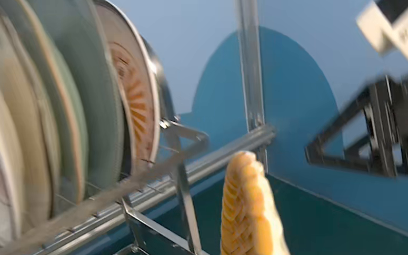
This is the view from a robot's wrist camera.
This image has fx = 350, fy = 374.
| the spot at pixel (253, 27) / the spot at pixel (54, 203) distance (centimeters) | 65.0 |
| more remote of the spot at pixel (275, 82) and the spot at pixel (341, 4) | spot at pixel (275, 82) |
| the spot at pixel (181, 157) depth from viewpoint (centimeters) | 32.6 |
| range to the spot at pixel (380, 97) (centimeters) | 22.4 |
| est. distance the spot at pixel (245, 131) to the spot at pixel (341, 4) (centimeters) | 39.3 |
